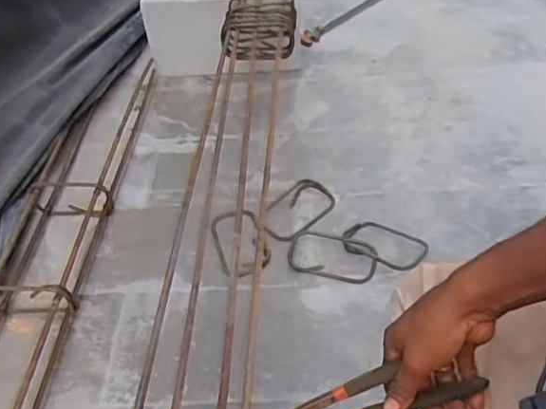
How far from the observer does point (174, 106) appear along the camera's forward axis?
133.1cm

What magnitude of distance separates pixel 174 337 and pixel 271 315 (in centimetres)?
15.7

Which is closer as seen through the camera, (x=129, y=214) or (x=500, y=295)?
(x=500, y=295)

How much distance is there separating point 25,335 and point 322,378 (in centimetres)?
47.3

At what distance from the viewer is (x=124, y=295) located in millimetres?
975

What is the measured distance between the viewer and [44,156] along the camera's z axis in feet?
3.891

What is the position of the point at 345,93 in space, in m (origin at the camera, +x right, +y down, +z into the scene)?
(0.164, -0.252, 1.336)

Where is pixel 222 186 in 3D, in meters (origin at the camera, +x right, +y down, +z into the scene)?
(-0.097, -0.035, 1.146)

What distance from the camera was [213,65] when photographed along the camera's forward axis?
4.556ft

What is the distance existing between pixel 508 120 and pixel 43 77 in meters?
0.983

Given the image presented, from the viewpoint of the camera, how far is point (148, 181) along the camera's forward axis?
117.8 cm

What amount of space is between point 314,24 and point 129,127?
579 mm

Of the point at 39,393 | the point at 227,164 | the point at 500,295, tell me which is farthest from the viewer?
the point at 227,164

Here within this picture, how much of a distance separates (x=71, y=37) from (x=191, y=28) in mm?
351

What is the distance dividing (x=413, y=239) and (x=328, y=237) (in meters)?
0.146

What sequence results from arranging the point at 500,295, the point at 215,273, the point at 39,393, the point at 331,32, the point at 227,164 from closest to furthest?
the point at 500,295
the point at 39,393
the point at 215,273
the point at 227,164
the point at 331,32

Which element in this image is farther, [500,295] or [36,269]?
[36,269]

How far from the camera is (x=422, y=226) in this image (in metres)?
1.034

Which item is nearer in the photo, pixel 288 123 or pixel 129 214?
pixel 129 214

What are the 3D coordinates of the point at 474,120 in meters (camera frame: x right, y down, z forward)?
(0.417, -0.173, 1.216)

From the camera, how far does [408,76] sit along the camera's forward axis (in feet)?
4.411

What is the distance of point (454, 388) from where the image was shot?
1.811 feet

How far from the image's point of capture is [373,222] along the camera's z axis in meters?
1.045
